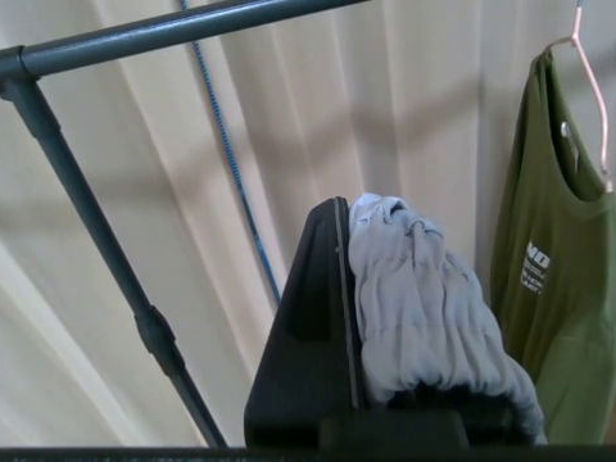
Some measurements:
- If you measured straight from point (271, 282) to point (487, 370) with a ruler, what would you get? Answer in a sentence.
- Point (271, 282) and point (487, 370) are 0.735m apart.
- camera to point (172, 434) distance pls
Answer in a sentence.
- Point (172, 434) lies at roughly 1.094m from the camera.
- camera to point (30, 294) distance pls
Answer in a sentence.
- From where the picture was taken, point (30, 294) is about 0.770m away.
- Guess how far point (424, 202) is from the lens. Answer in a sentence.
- From where the picture was taken, point (424, 202) is about 0.785m away.
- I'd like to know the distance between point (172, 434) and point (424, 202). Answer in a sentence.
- In the real scene, point (172, 434) and point (424, 202) are separated by 0.868m, point to point.
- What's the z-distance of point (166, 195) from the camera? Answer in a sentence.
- Judging by eye, point (166, 195) is 0.742m from the camera.
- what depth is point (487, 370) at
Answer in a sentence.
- In this image, the depth of point (487, 370) is roughly 0.073m.
